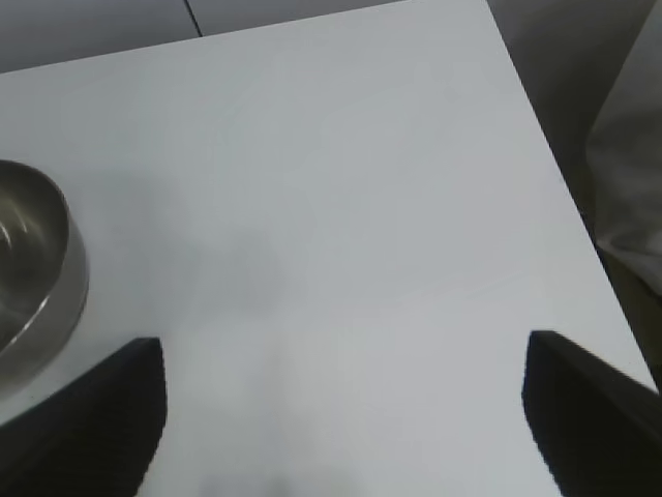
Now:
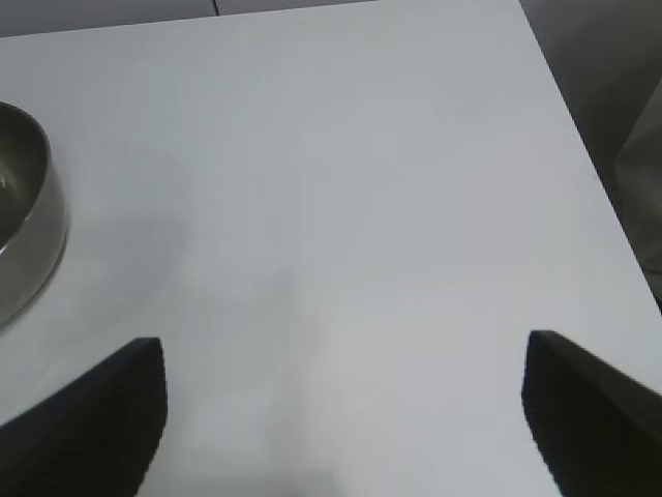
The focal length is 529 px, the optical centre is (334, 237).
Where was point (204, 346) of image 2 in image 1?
[201, 329]
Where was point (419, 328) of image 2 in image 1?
[405, 305]
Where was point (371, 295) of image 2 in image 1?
[359, 275]
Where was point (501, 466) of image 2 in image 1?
[483, 428]
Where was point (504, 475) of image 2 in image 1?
[486, 436]
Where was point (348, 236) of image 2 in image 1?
[335, 221]
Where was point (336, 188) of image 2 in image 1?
[323, 175]
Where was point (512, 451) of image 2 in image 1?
[493, 414]
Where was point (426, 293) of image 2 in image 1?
[411, 272]
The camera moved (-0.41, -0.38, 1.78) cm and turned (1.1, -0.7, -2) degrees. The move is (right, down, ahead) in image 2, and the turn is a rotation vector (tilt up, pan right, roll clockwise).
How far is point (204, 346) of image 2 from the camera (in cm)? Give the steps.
Match in image 1: (201, 329)
Lens distortion: small
Without the rotation = (201, 329) rotated by (-1.1, 0.7, 2) degrees = (204, 335)
Parallax in y = 335 - 346 = -11 px
Pixels from centre = 335 - 237 = 98 px
Depth = (focal length * move down - pixels from centre * move ahead) / parallax = (529 * (-0.38) - 98 * 1.78) / (-11) = (-201.02 - 174.44) / (-11) = -375.46 / (-11) = 34.1 cm
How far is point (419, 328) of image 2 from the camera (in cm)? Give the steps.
Match in image 1: (405, 305)
Lens distortion: small
Without the rotation = (405, 305) rotated by (-1.1, 0.7, 2) degrees = (409, 318)
Parallax in x = 409 - 419 = -10 px
Pixels from centre = 409 - 334 = 75 px
Depth = (focal length * move right - pixels from centre * move ahead) / parallax = (529 * (-0.41) - 75 * 1.78) / (-10) = (-216.89 - 133.5) / (-10) = -350.39 / (-10) = 35.0 cm
